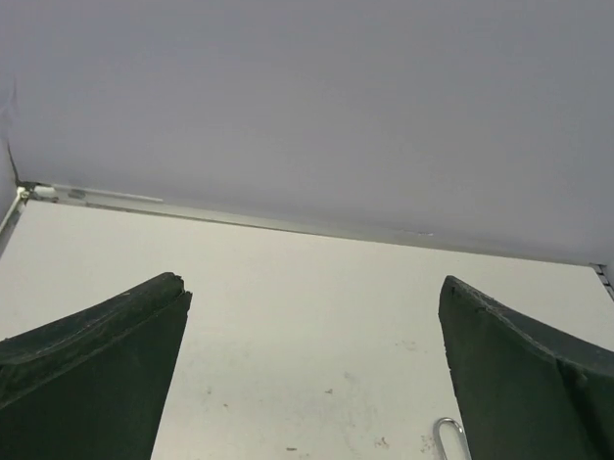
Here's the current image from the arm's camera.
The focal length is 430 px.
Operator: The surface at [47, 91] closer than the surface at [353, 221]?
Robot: yes
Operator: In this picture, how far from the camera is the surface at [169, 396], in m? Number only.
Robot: 0.527
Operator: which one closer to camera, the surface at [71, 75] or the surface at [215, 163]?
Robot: surface at [71, 75]
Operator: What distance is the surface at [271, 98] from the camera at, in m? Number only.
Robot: 0.587
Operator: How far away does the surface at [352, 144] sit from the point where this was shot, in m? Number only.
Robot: 0.653
